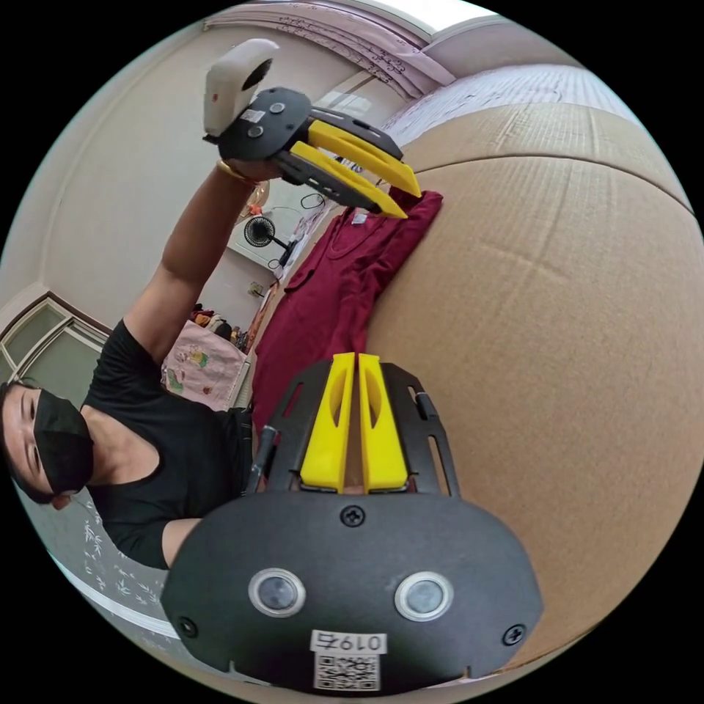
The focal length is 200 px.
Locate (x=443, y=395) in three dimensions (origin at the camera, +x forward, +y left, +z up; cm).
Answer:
(43.0, -20.3, -7.3)

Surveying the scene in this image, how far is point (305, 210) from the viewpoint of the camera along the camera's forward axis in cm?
411.7

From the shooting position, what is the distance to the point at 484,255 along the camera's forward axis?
0.43 meters

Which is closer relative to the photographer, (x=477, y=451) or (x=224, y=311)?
(x=477, y=451)

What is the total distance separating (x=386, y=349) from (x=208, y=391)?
5705mm

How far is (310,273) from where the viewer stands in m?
1.47

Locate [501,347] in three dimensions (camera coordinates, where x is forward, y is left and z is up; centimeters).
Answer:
(35.1, -30.4, 3.2)

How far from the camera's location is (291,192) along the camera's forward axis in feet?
12.44

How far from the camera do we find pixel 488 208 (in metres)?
0.45

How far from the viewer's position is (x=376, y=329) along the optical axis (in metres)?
0.70

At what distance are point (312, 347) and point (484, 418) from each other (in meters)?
0.86

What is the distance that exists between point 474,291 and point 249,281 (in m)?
6.02

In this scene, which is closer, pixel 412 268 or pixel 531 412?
pixel 531 412

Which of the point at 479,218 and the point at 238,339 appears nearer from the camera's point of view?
the point at 479,218

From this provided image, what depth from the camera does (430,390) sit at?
1.519ft

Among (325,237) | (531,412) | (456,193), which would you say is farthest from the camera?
(325,237)

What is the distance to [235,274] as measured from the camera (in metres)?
4.79

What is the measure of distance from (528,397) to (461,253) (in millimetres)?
441

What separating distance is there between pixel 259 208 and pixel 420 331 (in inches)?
214.02

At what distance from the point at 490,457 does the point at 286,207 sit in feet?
18.89

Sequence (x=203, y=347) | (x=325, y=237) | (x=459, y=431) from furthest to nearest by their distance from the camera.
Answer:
(x=203, y=347)
(x=325, y=237)
(x=459, y=431)

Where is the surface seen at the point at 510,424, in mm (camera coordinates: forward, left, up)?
(295, -285, -112)

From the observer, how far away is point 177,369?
4.13 m
